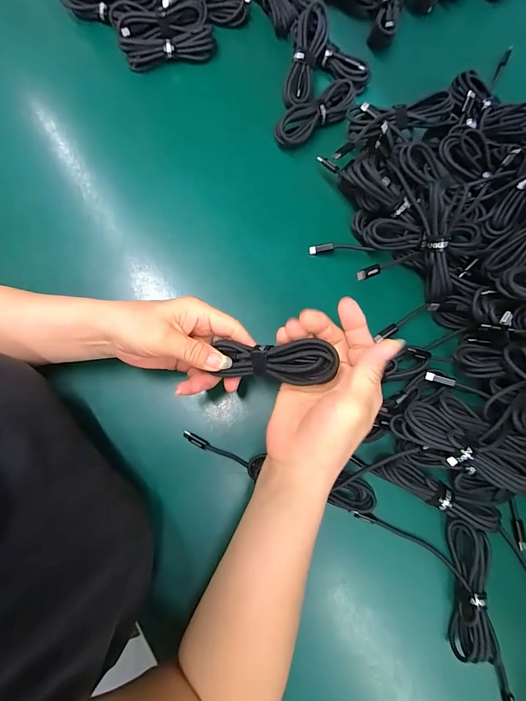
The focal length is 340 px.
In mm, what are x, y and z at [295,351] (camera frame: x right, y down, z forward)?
(26, 2, 257)

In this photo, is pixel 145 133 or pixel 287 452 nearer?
pixel 287 452

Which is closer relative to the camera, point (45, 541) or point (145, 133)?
point (45, 541)

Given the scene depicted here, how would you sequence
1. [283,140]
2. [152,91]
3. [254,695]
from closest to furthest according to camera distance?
[254,695], [283,140], [152,91]

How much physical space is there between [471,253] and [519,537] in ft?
0.91

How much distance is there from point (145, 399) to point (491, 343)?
1.181 ft

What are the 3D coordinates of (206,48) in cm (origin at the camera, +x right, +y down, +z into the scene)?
(-6.9, -37.0, 43.3)

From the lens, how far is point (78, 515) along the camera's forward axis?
0.22m

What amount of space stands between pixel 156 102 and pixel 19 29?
0.982 ft

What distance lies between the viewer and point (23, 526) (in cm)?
19.4

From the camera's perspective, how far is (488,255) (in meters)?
0.34

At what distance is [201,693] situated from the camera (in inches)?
8.82

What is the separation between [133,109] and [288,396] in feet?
3.19

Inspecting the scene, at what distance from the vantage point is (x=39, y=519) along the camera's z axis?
0.20 meters

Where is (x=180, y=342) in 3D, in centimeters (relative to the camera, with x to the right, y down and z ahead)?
(-6.4, -0.5, 26.8)

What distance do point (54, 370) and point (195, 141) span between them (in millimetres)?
792

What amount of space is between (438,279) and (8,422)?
37.8cm

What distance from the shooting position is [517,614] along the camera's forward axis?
343 mm

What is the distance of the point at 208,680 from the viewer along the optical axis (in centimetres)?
22.7

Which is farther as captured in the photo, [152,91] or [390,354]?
[152,91]

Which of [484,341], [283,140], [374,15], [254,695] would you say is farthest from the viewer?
[374,15]

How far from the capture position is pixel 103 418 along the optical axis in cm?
35.4

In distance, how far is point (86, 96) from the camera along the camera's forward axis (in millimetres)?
864
